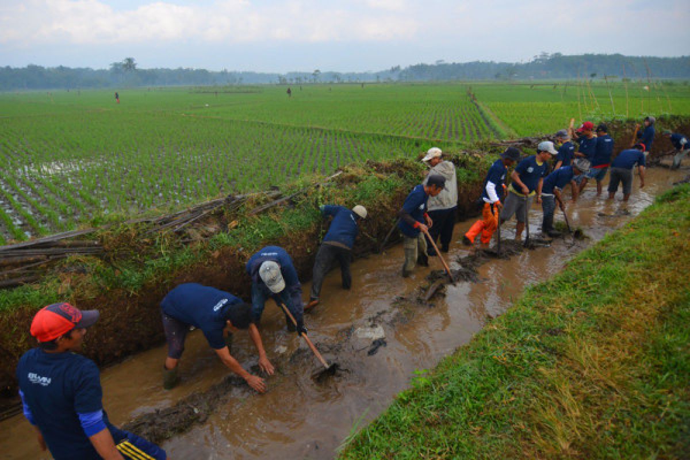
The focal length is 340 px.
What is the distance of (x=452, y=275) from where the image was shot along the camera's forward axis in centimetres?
550

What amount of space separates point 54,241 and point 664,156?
59.7 feet

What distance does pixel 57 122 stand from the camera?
23359 mm

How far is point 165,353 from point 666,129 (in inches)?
706

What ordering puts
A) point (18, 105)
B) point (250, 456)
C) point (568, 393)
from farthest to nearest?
point (18, 105), point (250, 456), point (568, 393)

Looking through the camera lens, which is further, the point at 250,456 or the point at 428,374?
the point at 428,374

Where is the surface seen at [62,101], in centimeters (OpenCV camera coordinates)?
(-3623, -1648, 4403)

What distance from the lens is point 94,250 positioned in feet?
14.0

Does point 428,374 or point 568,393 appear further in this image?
point 428,374

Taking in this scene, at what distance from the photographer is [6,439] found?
128 inches

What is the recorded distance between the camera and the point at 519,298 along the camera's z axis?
457 centimetres

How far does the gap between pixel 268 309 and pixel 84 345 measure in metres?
2.23

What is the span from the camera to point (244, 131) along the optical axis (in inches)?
735

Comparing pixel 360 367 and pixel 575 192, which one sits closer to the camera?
pixel 360 367

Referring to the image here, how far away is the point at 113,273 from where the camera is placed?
4.12 m

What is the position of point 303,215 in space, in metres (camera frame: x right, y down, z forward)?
(-0.71, -0.24, 5.82)

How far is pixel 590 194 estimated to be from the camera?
9453mm

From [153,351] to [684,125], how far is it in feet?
65.9

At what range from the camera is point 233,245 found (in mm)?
4973

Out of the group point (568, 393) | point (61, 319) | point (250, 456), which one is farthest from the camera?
point (250, 456)

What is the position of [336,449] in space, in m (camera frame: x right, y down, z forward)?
(-0.07, 1.72, 2.68)

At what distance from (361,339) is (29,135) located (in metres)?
23.0

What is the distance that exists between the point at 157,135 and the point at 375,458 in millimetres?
19345
